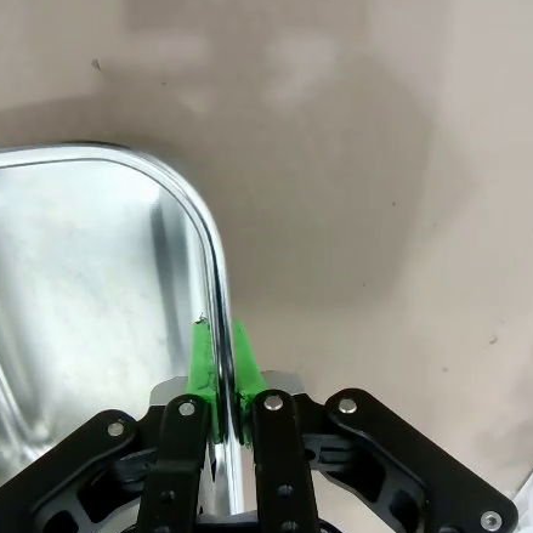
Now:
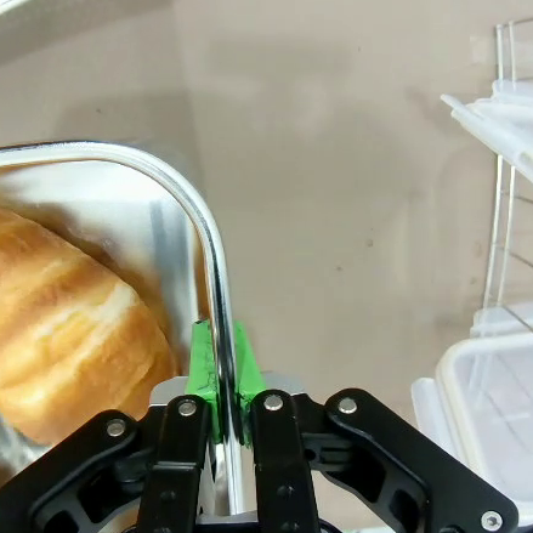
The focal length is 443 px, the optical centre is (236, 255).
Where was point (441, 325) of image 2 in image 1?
[526, 429]
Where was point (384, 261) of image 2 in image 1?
[499, 362]
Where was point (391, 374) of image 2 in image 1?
hidden
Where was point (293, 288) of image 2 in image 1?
[375, 390]
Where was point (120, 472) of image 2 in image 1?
on the gripper
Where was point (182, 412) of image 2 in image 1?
on the gripper
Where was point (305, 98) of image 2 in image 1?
[474, 116]
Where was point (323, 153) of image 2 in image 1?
[477, 209]
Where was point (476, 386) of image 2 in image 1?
out of view
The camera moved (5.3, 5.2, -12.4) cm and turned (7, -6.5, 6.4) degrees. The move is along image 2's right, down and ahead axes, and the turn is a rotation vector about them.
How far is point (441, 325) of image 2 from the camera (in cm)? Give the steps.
In image 1: (526, 429)
Lens distortion: too large to triangulate
Estimated depth ≈ 29.4 cm
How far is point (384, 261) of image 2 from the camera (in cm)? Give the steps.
In image 1: (499, 362)
Lens distortion: too large to triangulate
Estimated depth ≈ 28.3 cm
